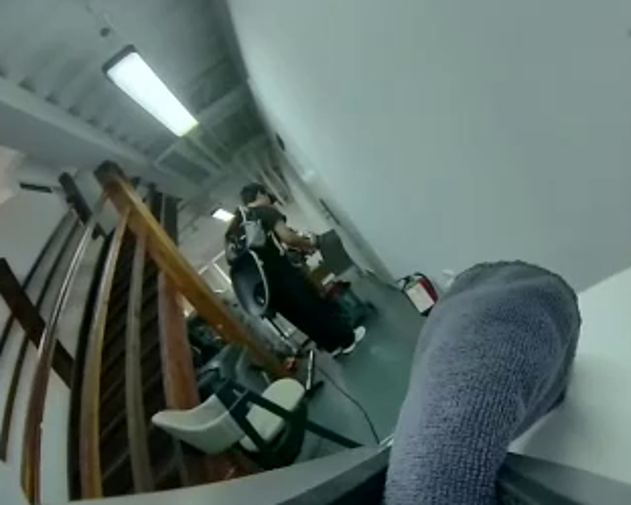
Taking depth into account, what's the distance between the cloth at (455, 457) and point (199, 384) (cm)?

207.4 cm

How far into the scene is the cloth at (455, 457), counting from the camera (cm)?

6.3 cm

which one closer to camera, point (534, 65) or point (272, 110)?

point (534, 65)

